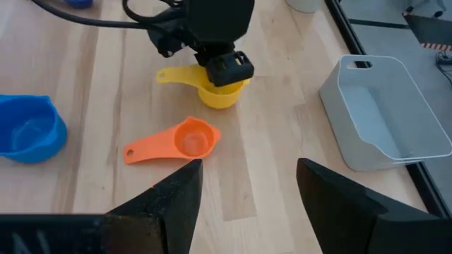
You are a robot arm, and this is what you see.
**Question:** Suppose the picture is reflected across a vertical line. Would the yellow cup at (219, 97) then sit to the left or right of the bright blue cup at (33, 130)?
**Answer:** Left.

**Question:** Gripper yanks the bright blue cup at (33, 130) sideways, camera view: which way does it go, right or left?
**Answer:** Right.

